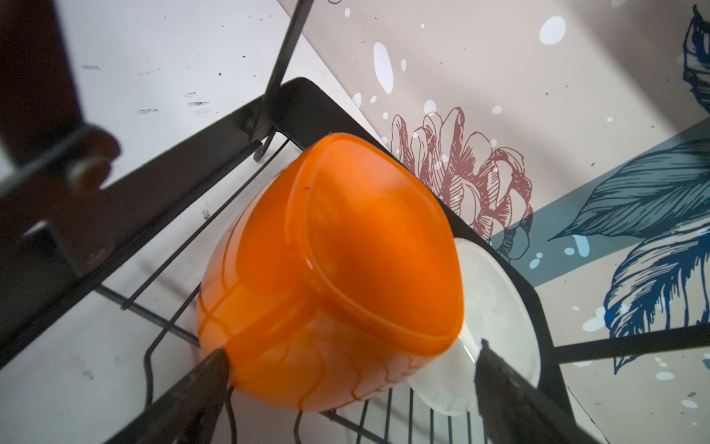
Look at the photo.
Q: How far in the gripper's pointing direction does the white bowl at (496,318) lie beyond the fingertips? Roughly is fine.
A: 5 cm
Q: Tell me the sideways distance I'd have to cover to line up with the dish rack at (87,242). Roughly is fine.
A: left 7 cm
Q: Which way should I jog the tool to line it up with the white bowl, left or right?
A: right
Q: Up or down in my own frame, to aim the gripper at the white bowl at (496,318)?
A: down
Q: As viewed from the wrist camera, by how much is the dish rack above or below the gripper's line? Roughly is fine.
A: up 5 cm
